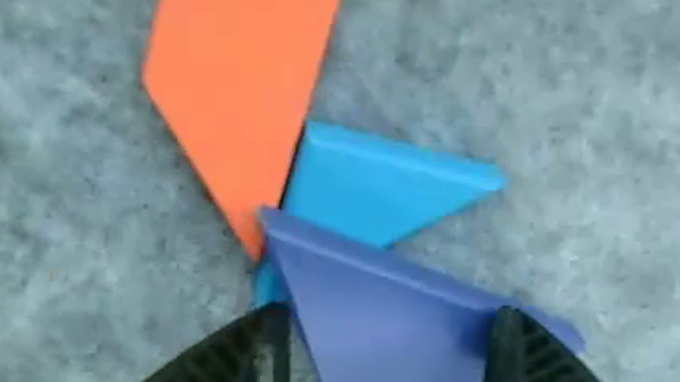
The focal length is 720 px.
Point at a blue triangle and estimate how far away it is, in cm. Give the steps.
Position in the image: (382, 192)
Edge pixels: (293, 170), (456, 210)
Apparent size = sqrt((456 - 293)**2 + (210 - 170)**2) = 168 px
Real size ~ 2.7 cm
Distance = focal length * real size / apparent size = 720 * 2.7 / 168 = 11.6 cm
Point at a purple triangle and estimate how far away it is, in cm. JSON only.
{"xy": [398, 336], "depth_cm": 12.0}
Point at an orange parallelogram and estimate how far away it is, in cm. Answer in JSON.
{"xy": [241, 16], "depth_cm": 10.5}
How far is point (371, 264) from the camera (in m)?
0.12
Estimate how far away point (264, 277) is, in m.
0.12
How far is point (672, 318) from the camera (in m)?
0.13
